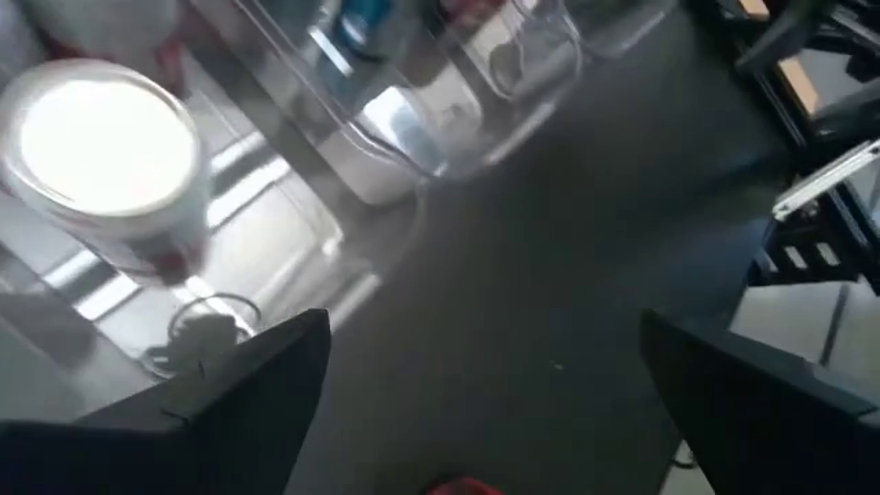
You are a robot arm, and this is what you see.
How big is the gap between the gripper tips and the pinkish-red soda can at (120, 32)? Use a full sentence. The gap from the gripper tips to the pinkish-red soda can at (120, 32) is around 21.5 cm.
